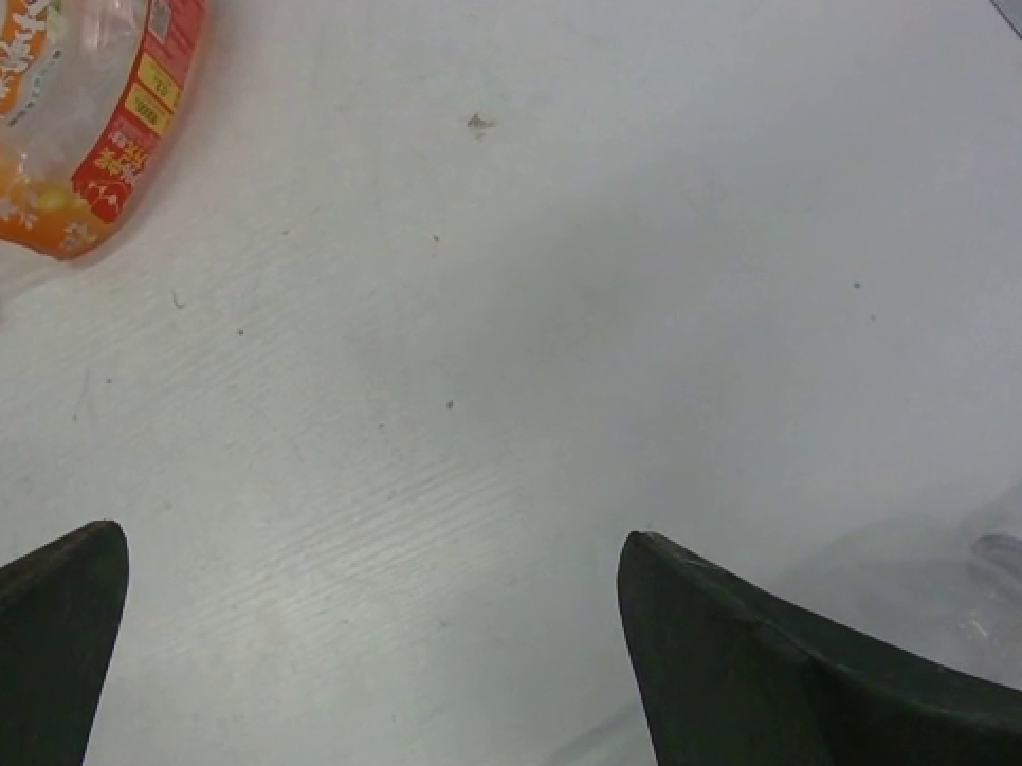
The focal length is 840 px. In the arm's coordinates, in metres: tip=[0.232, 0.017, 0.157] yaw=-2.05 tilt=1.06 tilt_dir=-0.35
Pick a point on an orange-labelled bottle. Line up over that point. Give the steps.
Orange-labelled bottle: pixel (37, 98)
Spot straight below the gripper: (476, 570)
Gap right in the picture ≈ -0.162 m
Gap up in the picture ≈ 0.181 m
Picture right, in the arm's axes = (cos(yaw), sin(yaw)) = (cos(-2.05), sin(-2.05)) = (-0.461, -0.887)
Picture up, in the arm's axes = (-sin(yaw), cos(yaw)) = (0.887, -0.461)
Move = gap right × picture right + gap up × picture up = -0.162 × (-0.461, -0.887) + 0.181 × (0.887, -0.461) = (0.235, 0.060) m
Target = tip + move = (0.232, 0.017) + (0.235, 0.060) = (0.467, 0.077) m
Length of the move = √(0.235² + 0.060²) = 0.243 m
Lined up before the move (within 0.02 m)? 0.243 ≥ 0.02, so no
